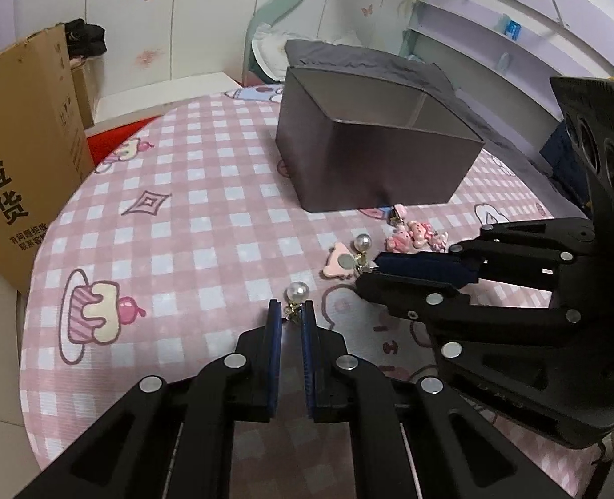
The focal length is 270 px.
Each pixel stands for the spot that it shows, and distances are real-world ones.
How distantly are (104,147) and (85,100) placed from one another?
0.20 meters

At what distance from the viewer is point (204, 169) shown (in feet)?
0.59

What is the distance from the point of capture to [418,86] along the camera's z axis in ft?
3.62

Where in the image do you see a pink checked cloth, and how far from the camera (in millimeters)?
(183, 215), 151 millimeters

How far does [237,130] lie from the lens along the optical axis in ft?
0.71

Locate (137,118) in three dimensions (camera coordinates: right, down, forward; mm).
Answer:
(-624, -482, 791)

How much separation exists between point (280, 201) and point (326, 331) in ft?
0.33

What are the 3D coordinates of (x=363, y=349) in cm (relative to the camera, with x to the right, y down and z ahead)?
(2.8, 4.9, 12.7)

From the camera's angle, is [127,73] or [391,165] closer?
[391,165]

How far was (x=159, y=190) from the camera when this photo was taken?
0.16m

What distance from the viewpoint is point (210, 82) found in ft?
3.28

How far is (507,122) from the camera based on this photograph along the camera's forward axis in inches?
44.72

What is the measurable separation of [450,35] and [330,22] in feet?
2.56

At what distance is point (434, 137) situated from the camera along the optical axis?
0.15 m

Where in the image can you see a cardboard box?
[1, 153]

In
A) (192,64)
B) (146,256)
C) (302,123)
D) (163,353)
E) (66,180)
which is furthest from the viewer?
(192,64)

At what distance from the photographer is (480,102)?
1239mm

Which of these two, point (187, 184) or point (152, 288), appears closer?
point (152, 288)

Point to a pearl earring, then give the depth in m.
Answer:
(297, 292), 0.131 m

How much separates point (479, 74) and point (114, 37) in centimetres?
190.8
